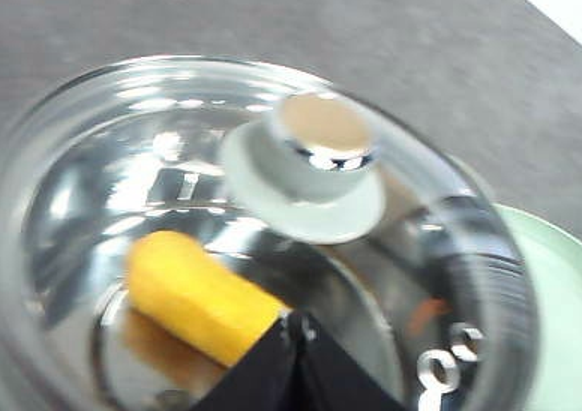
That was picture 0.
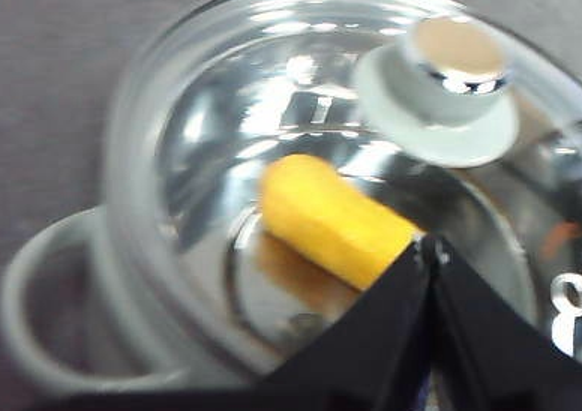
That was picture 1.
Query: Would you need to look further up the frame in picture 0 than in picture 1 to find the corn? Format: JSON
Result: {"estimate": "no"}
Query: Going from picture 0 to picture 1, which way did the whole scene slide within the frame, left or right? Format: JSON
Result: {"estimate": "right"}
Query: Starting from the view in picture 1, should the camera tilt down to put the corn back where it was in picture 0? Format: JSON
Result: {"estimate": "no"}
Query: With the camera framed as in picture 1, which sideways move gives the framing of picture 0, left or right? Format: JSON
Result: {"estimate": "right"}
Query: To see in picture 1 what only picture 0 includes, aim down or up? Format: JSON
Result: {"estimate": "up"}
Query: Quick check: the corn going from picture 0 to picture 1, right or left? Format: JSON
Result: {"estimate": "right"}
